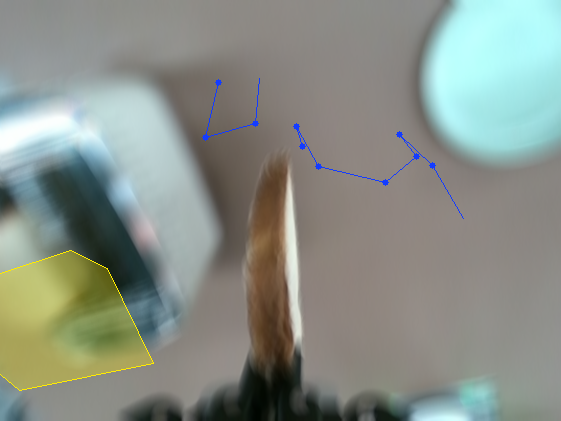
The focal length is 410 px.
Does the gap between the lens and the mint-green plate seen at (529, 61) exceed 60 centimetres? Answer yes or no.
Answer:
No
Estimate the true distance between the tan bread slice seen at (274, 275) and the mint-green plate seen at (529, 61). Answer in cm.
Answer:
45.0 centimetres
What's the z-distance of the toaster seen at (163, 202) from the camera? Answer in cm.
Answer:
40.7 centimetres
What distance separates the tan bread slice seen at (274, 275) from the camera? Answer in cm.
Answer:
12.7 centimetres
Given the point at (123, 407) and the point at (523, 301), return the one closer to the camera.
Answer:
The point at (523, 301)
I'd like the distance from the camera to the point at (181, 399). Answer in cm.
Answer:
68.1 centimetres
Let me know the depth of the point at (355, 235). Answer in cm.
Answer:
53.8 centimetres
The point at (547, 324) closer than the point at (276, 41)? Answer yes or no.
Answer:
No
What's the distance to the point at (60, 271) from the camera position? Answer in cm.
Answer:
37.6 centimetres
